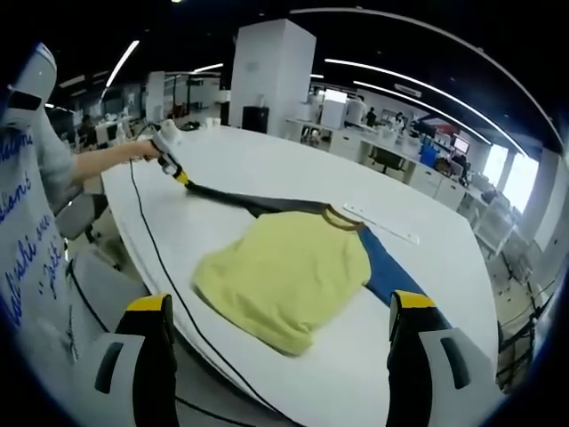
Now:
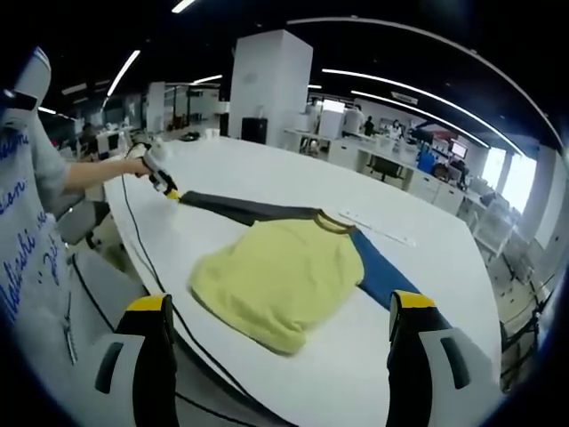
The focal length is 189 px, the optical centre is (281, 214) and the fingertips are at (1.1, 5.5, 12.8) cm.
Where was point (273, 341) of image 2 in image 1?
[279, 341]
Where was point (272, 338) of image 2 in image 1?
[278, 339]
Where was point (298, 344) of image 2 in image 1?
[303, 346]
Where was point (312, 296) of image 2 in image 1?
[318, 296]
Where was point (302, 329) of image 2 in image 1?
[309, 330]
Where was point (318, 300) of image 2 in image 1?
[324, 299]
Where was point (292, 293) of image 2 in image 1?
[297, 291]
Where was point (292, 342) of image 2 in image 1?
[297, 343]
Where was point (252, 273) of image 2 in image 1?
[259, 270]
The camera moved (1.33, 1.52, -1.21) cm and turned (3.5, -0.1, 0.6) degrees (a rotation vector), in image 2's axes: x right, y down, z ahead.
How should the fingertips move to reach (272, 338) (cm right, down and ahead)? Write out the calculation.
In image 1: (278, 339)
Lens distortion: too large to triangulate
Estimated depth ≈ 24.5 cm
Right of the camera ≈ -1.4 cm
Down from the camera ≈ 19.1 cm
From the fingertips = (right, down, depth) − fingertips = (-1.4, 19.1, 24.5) − (1.1, 5.5, 12.8) = (-2.5, 13.6, 11.7) cm
Between the fingers? no
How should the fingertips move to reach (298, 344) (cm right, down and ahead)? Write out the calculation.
In image 1: (303, 346)
Lens distortion: large, but it mostly cancels out here
Corrected for the turn = (303, 346) rotated by (-3.5, 0.1, -0.6) degrees = (306, 364)
Disparity in y = 364 − 344 = 20 px
Pixels from centre = 364 − 214 = 150 px
Depth = (focal length × move down − pixels from centre × move ahead) / disparity = (189 × 1.52 − 150 × (-1.21)) / 20 = (287.28 − (-181.5)) / 20 = 468.78 / 20 = 23.4 cm
Right of the camera ≈ 2.5 cm
Down from the camera ≈ 19.7 cm
From the fingertips = (right, down, depth) − fingertips = (2.5, 19.7, 23.4) − (1.1, 5.5, 12.8) = (1.4, 14.2, 10.6) cm
Between the fingers? no
